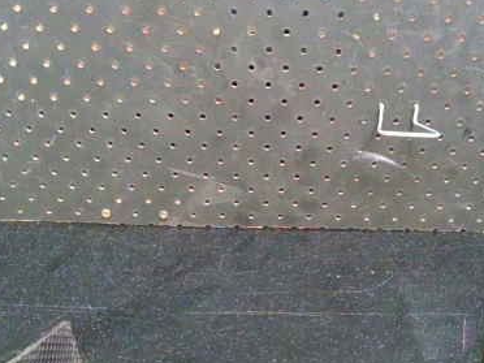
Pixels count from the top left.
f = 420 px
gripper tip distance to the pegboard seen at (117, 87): 28.2 cm
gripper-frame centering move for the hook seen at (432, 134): right by 11.5 cm, down by 3.9 cm
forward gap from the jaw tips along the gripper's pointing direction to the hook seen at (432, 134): 26.1 cm
